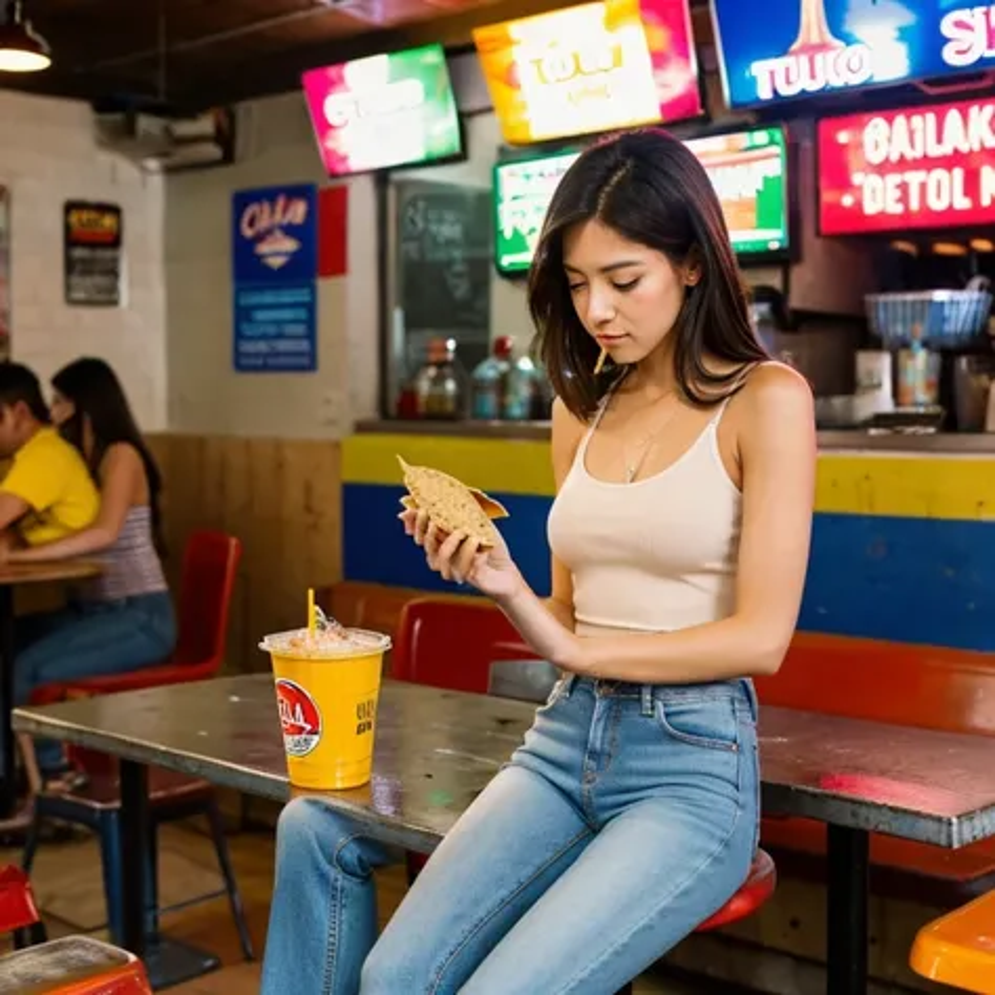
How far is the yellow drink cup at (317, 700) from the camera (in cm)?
229.1
